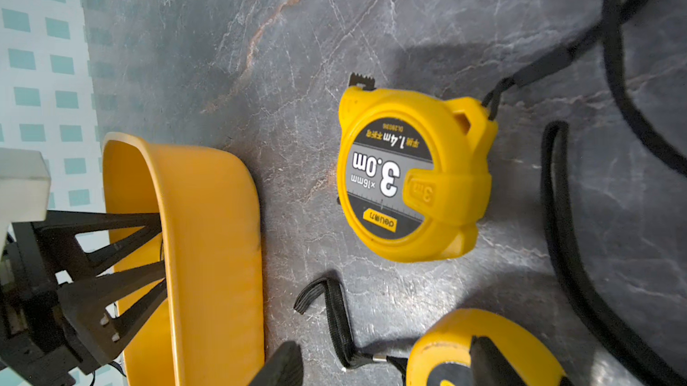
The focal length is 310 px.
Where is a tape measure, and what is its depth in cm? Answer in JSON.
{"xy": [412, 173], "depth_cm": 10.2}
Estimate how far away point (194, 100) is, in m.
0.286
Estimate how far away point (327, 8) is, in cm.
16.3
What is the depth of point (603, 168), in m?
0.095
